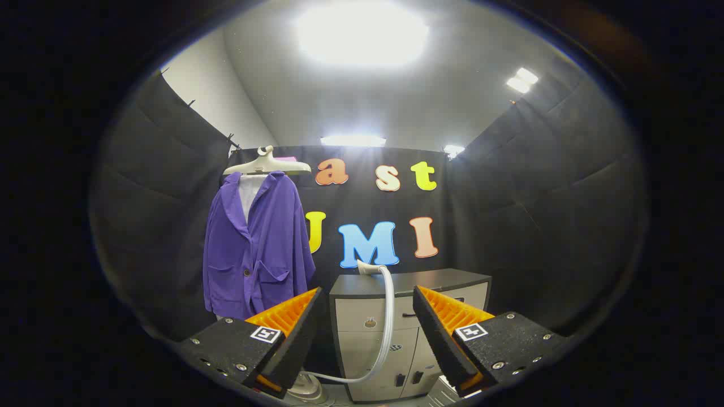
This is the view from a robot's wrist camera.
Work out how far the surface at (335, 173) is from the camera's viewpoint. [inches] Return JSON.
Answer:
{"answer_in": 50.4}
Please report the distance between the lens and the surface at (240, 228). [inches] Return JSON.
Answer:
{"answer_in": 18.3}
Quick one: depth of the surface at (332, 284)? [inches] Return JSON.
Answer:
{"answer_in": 39.3}
